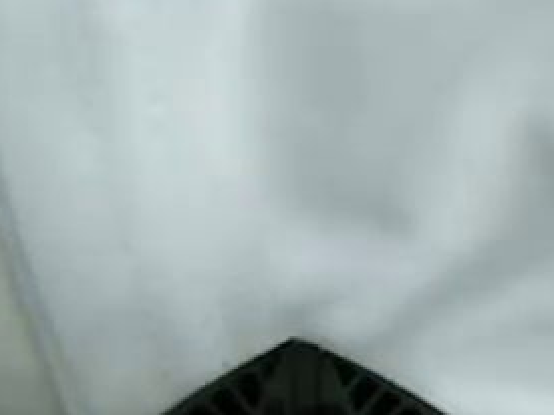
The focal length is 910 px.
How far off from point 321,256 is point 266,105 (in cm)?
2.1

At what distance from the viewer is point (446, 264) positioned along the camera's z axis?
11.4 centimetres

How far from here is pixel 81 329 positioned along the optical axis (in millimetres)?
124

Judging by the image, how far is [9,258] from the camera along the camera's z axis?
0.119m

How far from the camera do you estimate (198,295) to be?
12.3cm

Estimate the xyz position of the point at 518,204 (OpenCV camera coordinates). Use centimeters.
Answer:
(3.0, 0.0, 11.2)

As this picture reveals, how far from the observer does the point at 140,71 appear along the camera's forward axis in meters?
0.119

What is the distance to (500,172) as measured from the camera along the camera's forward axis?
0.111 m

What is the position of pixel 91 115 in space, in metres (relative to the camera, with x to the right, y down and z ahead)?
(-0.023, -0.012, 0.119)

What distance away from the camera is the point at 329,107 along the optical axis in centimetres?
11.4

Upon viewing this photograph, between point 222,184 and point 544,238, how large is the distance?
42mm

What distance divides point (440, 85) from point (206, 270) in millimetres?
39

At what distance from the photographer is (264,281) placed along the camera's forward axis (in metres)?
0.124

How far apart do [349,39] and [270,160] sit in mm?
18

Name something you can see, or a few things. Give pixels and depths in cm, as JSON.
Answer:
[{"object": "white shirt", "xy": [526, 121], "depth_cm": 11.0}]
